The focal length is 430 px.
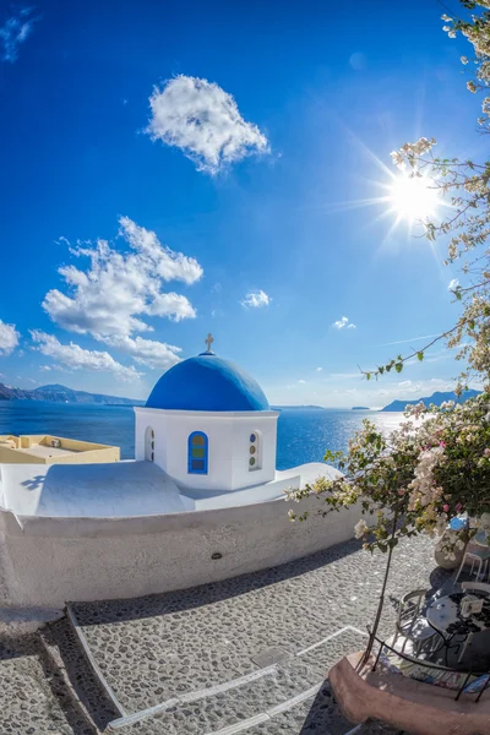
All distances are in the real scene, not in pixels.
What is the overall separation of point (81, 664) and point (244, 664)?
4.92 ft

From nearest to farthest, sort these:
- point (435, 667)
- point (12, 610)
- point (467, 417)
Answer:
point (435, 667) < point (467, 417) < point (12, 610)

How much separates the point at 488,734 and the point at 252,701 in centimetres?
171

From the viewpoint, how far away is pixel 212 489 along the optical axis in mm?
10188

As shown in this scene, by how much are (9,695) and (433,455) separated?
3806 mm

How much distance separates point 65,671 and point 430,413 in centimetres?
405

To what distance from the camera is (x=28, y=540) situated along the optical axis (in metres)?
4.69

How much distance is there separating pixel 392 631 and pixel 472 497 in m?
2.47

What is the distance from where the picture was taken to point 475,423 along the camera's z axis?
3.40 m

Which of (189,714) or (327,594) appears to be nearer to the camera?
(189,714)

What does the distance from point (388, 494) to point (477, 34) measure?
3.65 metres

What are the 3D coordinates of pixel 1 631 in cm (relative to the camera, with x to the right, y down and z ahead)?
(-241, 262, 428)

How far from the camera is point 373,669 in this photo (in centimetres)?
329

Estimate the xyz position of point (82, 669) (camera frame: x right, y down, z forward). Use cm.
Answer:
(-147, 273, 390)

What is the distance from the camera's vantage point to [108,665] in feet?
12.8

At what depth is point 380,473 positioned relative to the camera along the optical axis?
364cm

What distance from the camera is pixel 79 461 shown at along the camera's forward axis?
17750 millimetres

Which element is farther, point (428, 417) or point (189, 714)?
point (428, 417)

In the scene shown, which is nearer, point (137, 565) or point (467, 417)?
point (467, 417)

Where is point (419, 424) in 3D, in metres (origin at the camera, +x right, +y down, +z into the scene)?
(1.66, 0.54, 4.12)

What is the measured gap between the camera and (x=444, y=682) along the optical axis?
10.1ft

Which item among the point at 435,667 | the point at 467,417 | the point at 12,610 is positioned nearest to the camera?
the point at 435,667

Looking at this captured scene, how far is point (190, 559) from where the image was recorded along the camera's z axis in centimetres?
550
